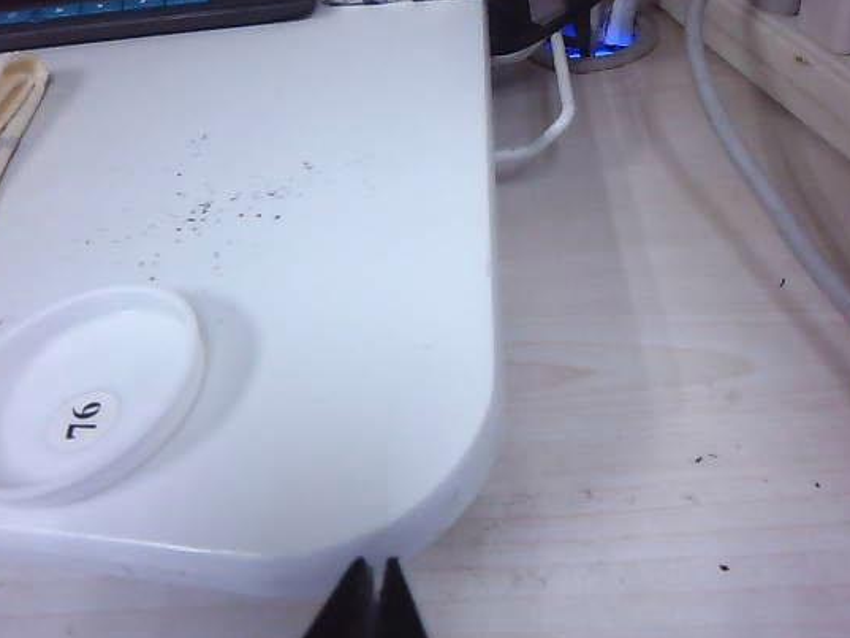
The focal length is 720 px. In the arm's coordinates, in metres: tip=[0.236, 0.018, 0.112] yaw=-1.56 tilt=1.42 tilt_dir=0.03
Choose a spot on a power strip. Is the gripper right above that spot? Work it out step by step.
Power strip: at (838, 87)
Where the gripper would land: below the image
Error right in the image ≈ 0.158 m
Error up in the image ≈ 0.234 m
Image right, in the arm's axes = (cos(yaw), sin(yaw)) = (cos(-1.56), sin(-1.56)) = (0.011, -1.000)
Image up, in the arm's axes = (-sin(yaw), cos(yaw)) = (1.000, 0.011)
Move = error right · image right + error up · image up = 0.158 · (0.011, -1.000) + 0.234 · (1.000, 0.011) = (0.236, -0.155) m
Target = tip + move = (0.236, 0.018) + (0.236, -0.155) = (0.472, -0.137) m
Length of the move = √(0.236² + (-0.155)²) = 0.282 m
Lined up (within 0.02 m)? 0.282 ≥ 0.02, so no
